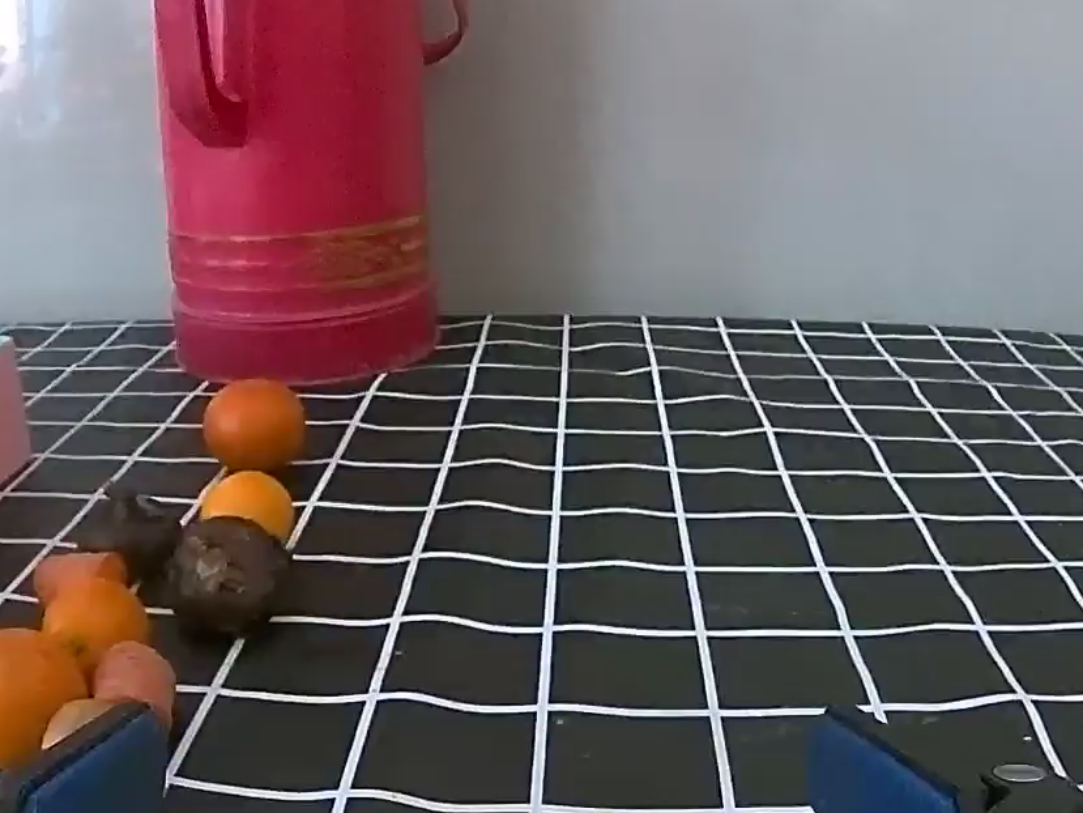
Operator: Does the dark fruit at 225,579 span more than 7 cm in width?
Robot: No
Operator: Say right or left: which way should the dark fruit at 225,579 move to be centred horizontally in this photo?
Robot: Right
